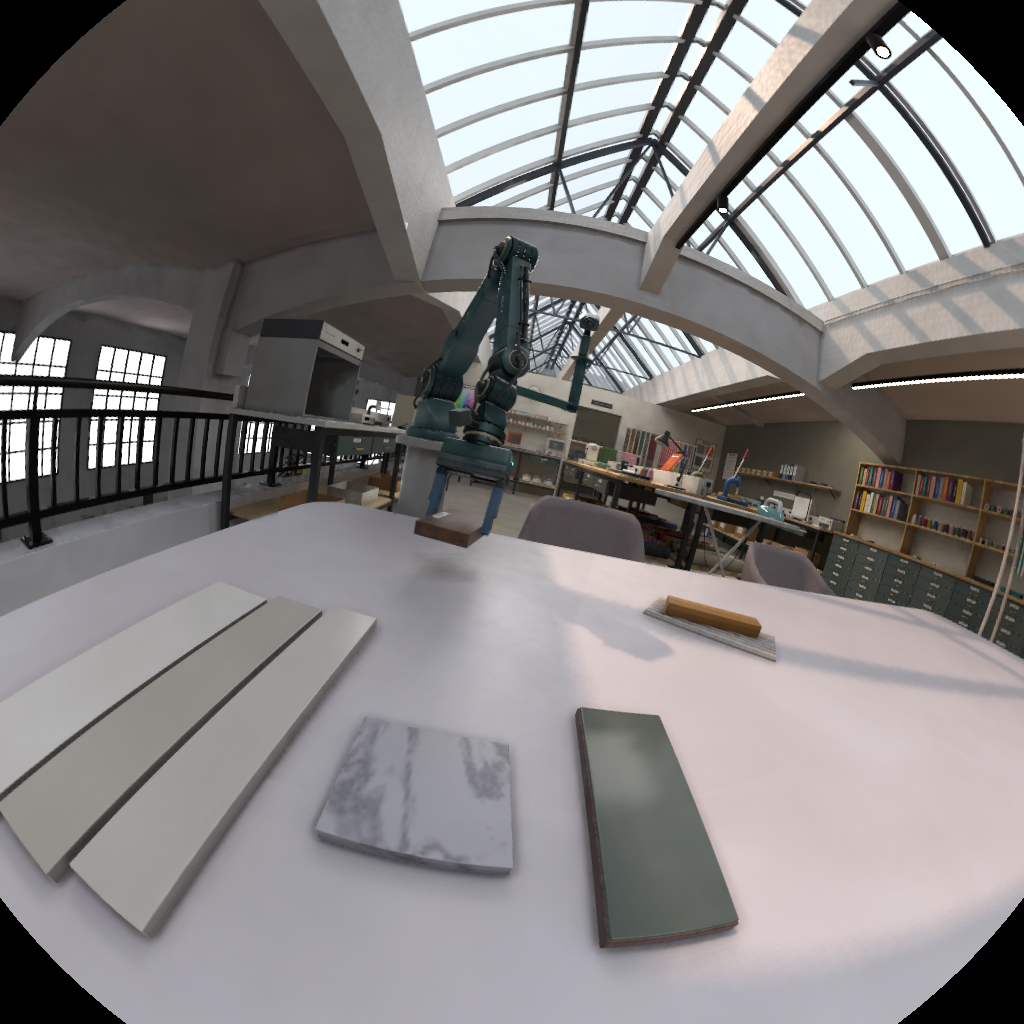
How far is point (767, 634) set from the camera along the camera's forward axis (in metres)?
0.51

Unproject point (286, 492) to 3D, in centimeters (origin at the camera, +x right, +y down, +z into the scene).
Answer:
(-173.2, -15.0, 262.0)

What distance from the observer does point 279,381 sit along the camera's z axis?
1.73 metres

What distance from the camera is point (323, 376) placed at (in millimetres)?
2305

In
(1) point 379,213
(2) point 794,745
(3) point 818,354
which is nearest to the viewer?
(2) point 794,745

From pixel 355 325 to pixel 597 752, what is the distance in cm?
672.8

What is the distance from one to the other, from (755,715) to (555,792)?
0.24m

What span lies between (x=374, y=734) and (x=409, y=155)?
2996mm

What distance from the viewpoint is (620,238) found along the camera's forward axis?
2772mm

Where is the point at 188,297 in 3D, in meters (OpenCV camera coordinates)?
(-3.683, -2.442, 2.810)

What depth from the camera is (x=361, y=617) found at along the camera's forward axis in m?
0.35

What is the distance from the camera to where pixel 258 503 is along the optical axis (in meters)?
2.15

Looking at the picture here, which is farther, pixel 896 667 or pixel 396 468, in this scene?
pixel 396 468

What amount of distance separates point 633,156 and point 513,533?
514.9cm

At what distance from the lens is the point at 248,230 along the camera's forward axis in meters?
2.22

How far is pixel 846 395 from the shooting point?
2952 mm

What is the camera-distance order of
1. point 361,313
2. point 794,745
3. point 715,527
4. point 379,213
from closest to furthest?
point 794,745
point 379,213
point 361,313
point 715,527

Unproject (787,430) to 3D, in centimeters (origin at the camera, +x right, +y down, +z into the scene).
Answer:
(499.3, -147.7, 566.3)

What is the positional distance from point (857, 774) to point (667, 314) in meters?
3.56

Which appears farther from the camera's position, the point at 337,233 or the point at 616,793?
the point at 337,233

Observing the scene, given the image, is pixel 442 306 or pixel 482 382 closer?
pixel 482 382

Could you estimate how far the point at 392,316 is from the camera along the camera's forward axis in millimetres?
5281

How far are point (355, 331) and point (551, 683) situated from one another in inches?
274.07
